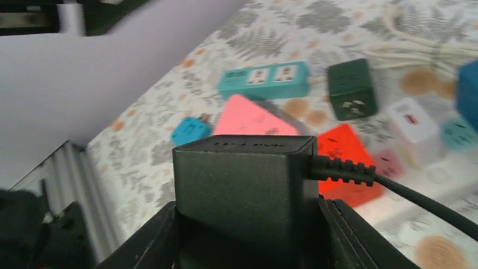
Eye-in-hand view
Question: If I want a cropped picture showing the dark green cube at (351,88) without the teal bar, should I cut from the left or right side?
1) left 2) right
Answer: 1

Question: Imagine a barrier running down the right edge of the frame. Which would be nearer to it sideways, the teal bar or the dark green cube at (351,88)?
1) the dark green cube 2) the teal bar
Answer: 1

